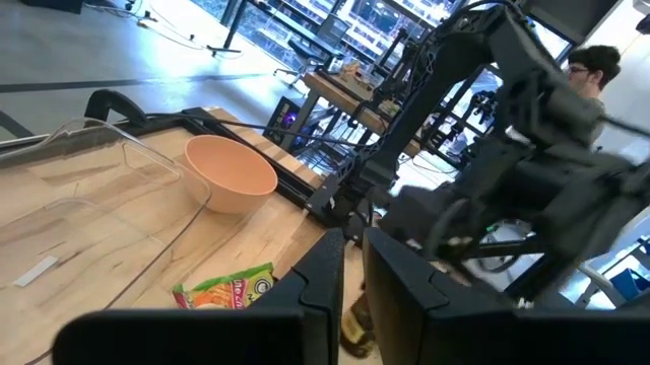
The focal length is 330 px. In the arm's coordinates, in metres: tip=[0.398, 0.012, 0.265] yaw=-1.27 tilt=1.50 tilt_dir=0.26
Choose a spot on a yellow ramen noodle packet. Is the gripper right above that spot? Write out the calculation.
Yellow ramen noodle packet: pixel (226, 292)
Spot straight below the gripper: below the image
Error right in the image ≈ -0.007 m
Error up in the image ≈ 0.186 m
Image right, in the arm's axes = (cos(yaw), sin(yaw)) = (cos(-1.27), sin(-1.27)) = (0.296, -0.955)
Image up, in the arm's axes = (-sin(yaw), cos(yaw)) = (0.955, 0.296)
Move = error right × image right + error up × image up = -0.007 × (0.296, -0.955) + 0.186 × (0.955, 0.296) = (0.176, 0.062) m
Goal = tip + move = (0.398, 0.012) + (0.176, 0.062) = (0.574, 0.074) m
Distance to move = √(0.176² + 0.062²) = 0.187 m
Lined up (within 0.02 m)? 0.187 ≥ 0.02, so no
